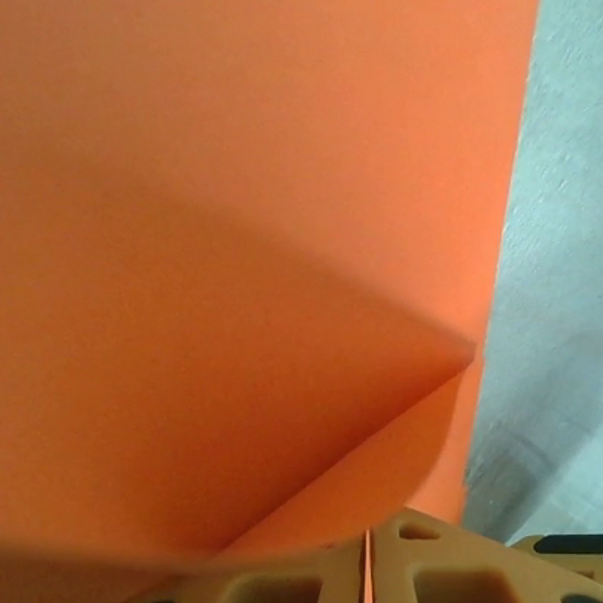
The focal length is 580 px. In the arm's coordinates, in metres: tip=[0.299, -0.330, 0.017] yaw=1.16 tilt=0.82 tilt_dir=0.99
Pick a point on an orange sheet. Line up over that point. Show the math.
Orange sheet: at (195, 195)
Spot straight below the gripper: (351, 520)
Error right in the image ≈ -0.020 m
Error up in the image ≈ 0.062 m
Image right, in the arm's axes = (cos(yaw), sin(yaw)) = (cos(1.16), sin(1.16)) = (0.399, 0.917)
Image up, in the arm's axes = (-sin(yaw), cos(yaw)) = (-0.917, 0.399)
Move = error right × image right + error up × image up = -0.020 × (0.399, 0.917) + 0.062 × (-0.917, 0.399) = (-0.065, 0.006) m
Goal = tip + move = (0.299, -0.330) + (-0.065, 0.006) = (0.234, -0.324) m
Distance to move = √((-0.065)² + 0.006²) = 0.065 m
Lined up before moving (within 0.02 m)? 0.065 ≥ 0.02, so no
